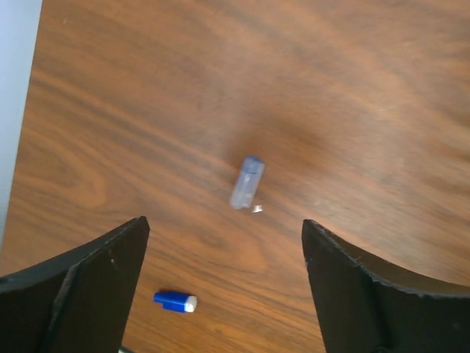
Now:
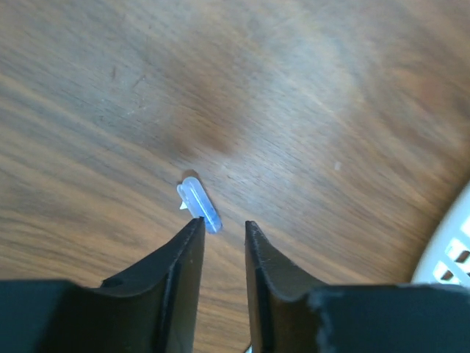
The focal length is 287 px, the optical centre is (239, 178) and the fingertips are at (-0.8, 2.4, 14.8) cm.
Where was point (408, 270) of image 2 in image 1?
out of view
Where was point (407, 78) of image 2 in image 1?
[457, 66]
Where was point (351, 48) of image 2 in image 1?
[389, 51]
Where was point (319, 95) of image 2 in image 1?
[366, 97]
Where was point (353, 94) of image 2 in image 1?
[401, 92]
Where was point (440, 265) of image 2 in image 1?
out of view
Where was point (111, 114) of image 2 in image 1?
[197, 135]
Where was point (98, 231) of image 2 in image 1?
[191, 233]
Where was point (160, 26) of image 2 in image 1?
[229, 67]
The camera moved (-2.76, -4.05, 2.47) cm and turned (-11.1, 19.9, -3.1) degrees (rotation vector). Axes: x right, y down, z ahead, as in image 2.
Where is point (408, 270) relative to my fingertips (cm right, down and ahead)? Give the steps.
In image 1: out of view, so can't triangulate
Depth: about 25.6 cm
Right of the camera: about 15.3 cm
Down from the camera: about 8.2 cm
Offset = (right, down, depth) - fingertips = (15.3, 8.2, 25.6) - (-0.8, 2.4, 14.8) = (16.1, 5.8, 10.8) cm
Would closing now pinch that exact spot? no
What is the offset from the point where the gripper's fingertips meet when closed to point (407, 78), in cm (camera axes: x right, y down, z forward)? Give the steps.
In image 1: (457, 66)
Lens distortion: small
Corrected for the turn = (457, 66) rotated by (11.1, -19.9, 3.1) degrees = (346, 32)
Parallax in x = 346 - 407 = -61 px
Pixels from centre = 346 - 239 = 107 px
Depth = (focal length * move right - pixels from centre * move ahead) / parallax = (287 * (-2.76) - 107 * 2.47) / (-61) = (-792.12 - 264.29) / (-61) = -1056.41 / (-61) = 17.3 cm
Right of the camera: about 10.2 cm
Down from the camera: about -6.2 cm
Offset = (right, down, depth) - fingertips = (10.2, -6.2, 17.3) - (-0.8, 2.4, 14.8) = (11.0, -8.6, 2.5) cm
Would closing now pinch that exact spot? no
